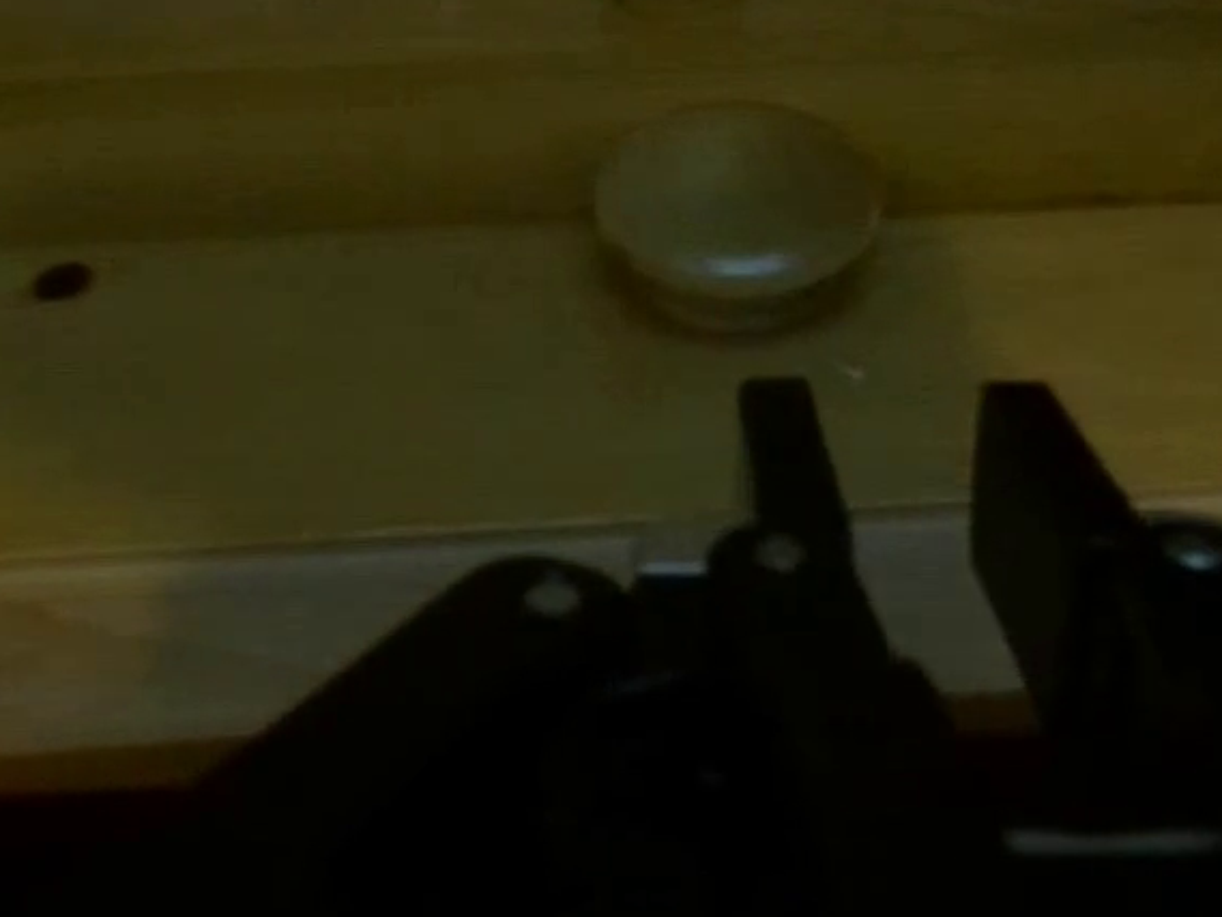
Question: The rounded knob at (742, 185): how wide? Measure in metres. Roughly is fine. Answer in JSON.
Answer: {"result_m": 0.04}

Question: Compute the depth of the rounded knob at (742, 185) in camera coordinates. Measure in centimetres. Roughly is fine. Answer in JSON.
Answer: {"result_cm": 24}

